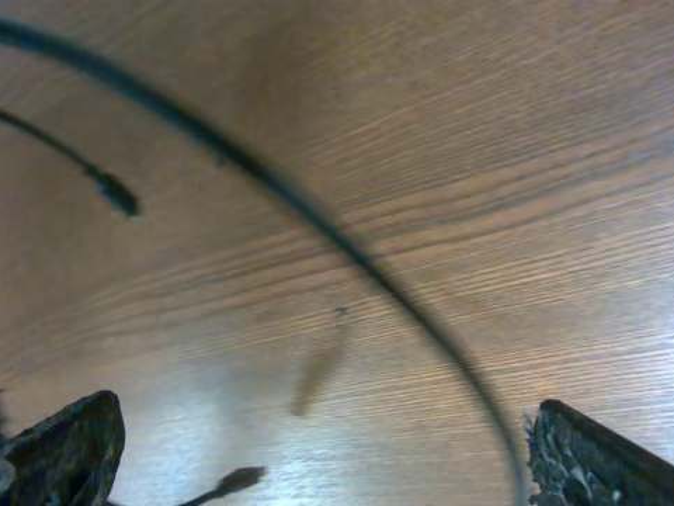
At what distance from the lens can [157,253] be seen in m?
0.293

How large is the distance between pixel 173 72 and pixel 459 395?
24.0cm

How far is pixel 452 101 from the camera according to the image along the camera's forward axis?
0.688 feet

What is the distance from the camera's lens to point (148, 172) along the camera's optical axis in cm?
28.0

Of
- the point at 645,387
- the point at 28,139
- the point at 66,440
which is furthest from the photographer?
the point at 28,139

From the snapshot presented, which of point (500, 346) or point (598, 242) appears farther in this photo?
point (500, 346)

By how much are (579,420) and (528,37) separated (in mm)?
170

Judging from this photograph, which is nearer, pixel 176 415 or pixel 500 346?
pixel 500 346

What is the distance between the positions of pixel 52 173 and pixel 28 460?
29.9 cm

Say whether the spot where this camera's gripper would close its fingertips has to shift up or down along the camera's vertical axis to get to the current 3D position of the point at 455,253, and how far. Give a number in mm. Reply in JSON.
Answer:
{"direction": "up", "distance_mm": 34}

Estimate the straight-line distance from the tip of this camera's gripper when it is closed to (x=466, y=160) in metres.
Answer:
0.155

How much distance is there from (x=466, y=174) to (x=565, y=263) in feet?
0.199

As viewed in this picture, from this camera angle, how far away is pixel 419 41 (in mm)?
208

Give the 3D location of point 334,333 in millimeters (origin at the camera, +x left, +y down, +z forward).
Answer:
(1, 46, 262)

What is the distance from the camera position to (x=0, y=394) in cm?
39.7

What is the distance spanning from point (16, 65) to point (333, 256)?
0.251 metres

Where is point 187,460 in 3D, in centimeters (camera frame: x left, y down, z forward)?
(11.0, 15.2, 33.2)

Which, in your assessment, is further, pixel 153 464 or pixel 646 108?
pixel 153 464

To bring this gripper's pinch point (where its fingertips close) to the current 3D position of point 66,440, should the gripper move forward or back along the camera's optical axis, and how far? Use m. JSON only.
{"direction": "back", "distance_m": 0.021}

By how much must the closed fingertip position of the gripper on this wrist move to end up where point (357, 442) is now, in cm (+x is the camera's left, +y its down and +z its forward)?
(-1.4, 7.9, 18.0)

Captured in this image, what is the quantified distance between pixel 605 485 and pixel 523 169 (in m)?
0.160

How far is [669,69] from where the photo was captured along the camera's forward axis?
0.179m

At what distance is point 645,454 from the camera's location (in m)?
0.069

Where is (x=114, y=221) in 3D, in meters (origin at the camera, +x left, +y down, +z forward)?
(0.148, -0.021, 0.300)

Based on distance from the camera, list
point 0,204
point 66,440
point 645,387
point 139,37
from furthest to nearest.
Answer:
point 0,204 → point 139,37 → point 645,387 → point 66,440

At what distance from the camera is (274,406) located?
0.291 m

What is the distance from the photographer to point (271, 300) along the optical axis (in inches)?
10.68
